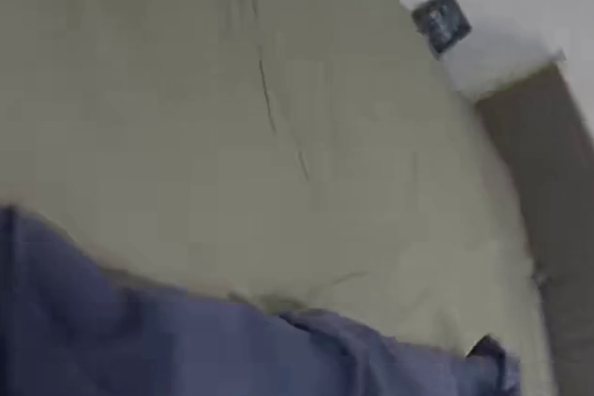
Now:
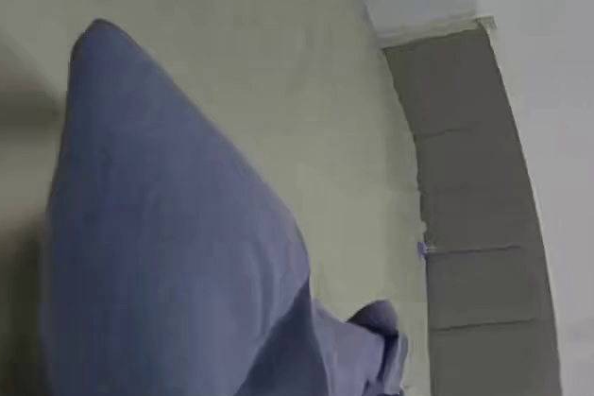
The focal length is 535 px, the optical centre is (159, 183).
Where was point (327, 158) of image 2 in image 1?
[438, 233]
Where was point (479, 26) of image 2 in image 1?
[551, 63]
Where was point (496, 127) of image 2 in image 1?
[580, 155]
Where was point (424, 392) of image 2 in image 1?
out of view
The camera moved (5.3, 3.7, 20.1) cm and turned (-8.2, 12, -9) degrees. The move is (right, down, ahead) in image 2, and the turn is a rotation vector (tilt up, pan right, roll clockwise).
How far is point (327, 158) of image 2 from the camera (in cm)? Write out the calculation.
Match in image 1: (438, 233)
Lens distortion: too large to triangulate
Estimated depth ≈ 48.6 cm
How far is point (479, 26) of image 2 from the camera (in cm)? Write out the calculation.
Match in image 1: (551, 63)
Lens distortion: too large to triangulate
Estimated depth ≈ 124.7 cm
